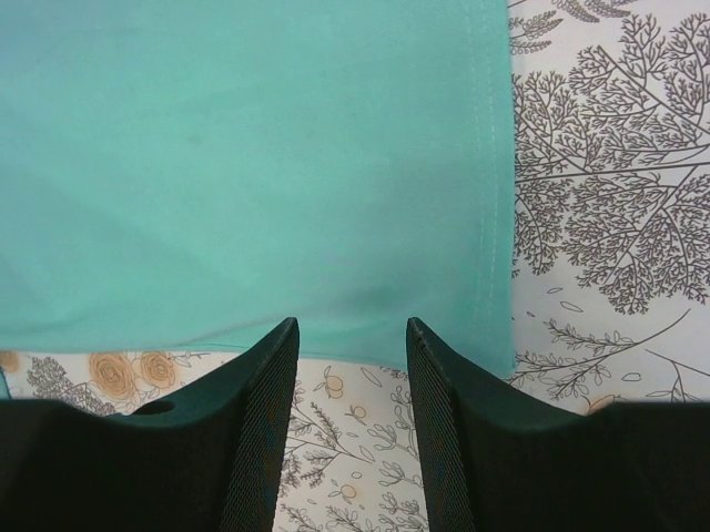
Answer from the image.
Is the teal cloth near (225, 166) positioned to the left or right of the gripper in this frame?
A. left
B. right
A.
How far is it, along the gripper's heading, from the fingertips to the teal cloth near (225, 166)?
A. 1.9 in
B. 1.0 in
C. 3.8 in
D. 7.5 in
C.
